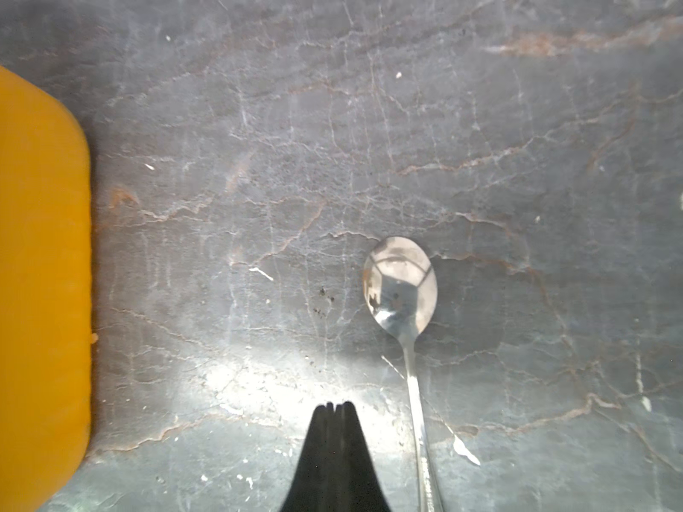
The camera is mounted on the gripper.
Question: What distance is pixel 656,300 from the camera at? A rough figure will do.
Answer: 0.14 m.

Question: I want to know how far pixel 611,165 is from pixel 28,430. A rough figure will do.
Answer: 0.29 m.

Question: how far is it pixel 656,300 to pixel 457,234
A rough figure will do.
Answer: 0.09 m.

Question: Could you estimate how far pixel 611,165 is from the camera? A rough figure will do.
Answer: 0.14 m.

Question: Quick one: depth of pixel 294,157? A rough figure will do.
Answer: 0.16 m.

Question: Estimate the camera's range to pixel 28,430. A rough figure will do.
Answer: 0.13 m.

